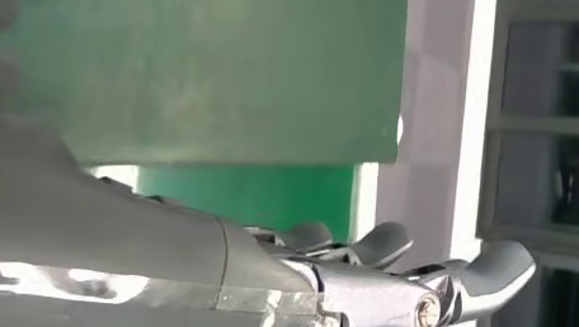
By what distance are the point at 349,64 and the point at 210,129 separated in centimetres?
20.0

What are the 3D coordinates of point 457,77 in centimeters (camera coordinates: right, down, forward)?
(80.1, -40.7, 250.1)

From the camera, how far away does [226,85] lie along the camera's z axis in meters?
0.464

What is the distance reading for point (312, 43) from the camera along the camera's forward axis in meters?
0.540

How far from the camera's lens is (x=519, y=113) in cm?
268.1

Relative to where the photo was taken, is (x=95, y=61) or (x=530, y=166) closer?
(x=95, y=61)

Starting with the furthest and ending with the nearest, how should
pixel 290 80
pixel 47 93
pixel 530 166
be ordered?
pixel 530 166, pixel 290 80, pixel 47 93

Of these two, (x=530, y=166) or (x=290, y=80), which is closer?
(x=290, y=80)

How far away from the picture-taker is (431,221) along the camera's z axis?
2.495 m

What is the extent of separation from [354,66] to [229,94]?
18.1 centimetres

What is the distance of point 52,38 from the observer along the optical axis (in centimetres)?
35.7

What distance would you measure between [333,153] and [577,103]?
7.999 feet

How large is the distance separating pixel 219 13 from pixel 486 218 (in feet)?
8.518

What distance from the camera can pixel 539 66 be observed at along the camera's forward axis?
2.633 m

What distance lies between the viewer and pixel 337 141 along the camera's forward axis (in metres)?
0.587

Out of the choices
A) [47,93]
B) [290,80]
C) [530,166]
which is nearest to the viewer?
[47,93]

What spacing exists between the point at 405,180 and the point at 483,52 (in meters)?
0.828

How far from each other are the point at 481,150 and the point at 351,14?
7.515 ft

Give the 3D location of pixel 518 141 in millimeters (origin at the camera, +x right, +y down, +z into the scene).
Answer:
(1194, -111, 2704)

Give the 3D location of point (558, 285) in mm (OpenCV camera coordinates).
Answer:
(1395, 646, 2702)

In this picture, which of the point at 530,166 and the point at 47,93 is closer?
the point at 47,93

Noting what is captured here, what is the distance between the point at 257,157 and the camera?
1.644 ft

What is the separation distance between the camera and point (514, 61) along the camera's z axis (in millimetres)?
2678
